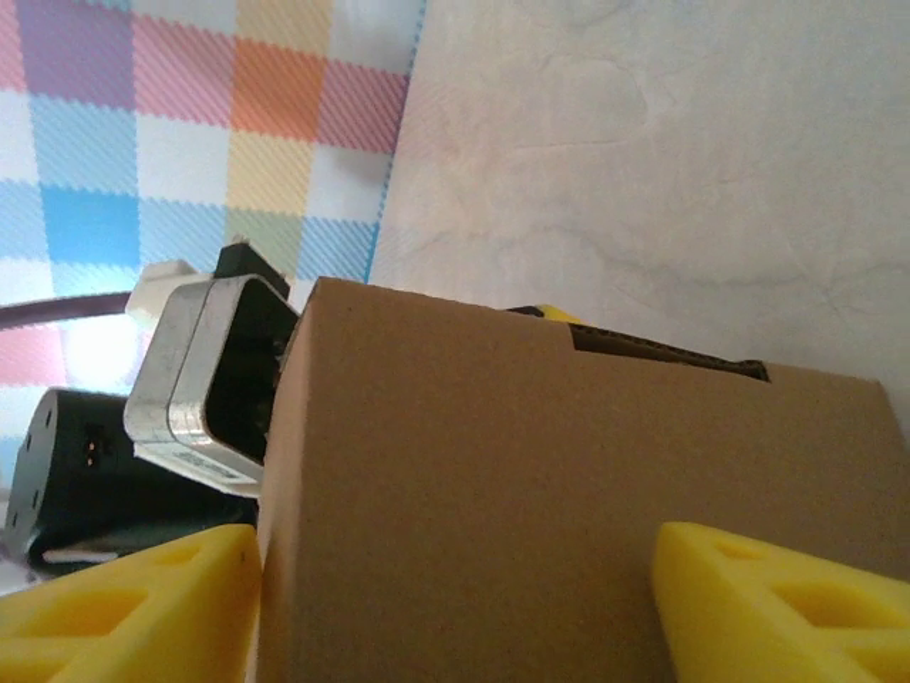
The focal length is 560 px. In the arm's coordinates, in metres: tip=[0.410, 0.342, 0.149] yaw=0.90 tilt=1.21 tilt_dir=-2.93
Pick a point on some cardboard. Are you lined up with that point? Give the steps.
Cardboard: at (475, 475)
Spot straight below the gripper: (905, 504)
Gap right in the picture ≈ 0.006 m (measured parallel to the ground, though from here the point appears left of the landing spot)
Gap up in the picture ≈ 0.014 m
Picture right, in the arm's axes = (cos(yaw), sin(yaw)) = (cos(0.90), sin(0.90)) = (0.622, 0.783)
Picture up, in the arm's axes = (-sin(yaw), cos(yaw)) = (-0.783, 0.622)
Move = gap right × picture right + gap up × picture up = 0.006 × (0.622, 0.783) + 0.014 × (-0.783, 0.622) = (-0.007, 0.013) m
New position = tip + move = (0.410, 0.342) + (-0.007, 0.013) = (0.403, 0.355) m
Distance to move = √((-0.007)² + 0.013²) = 0.015 m
Lined up (within 0.02 m)? 0.015 < 0.02, so yes
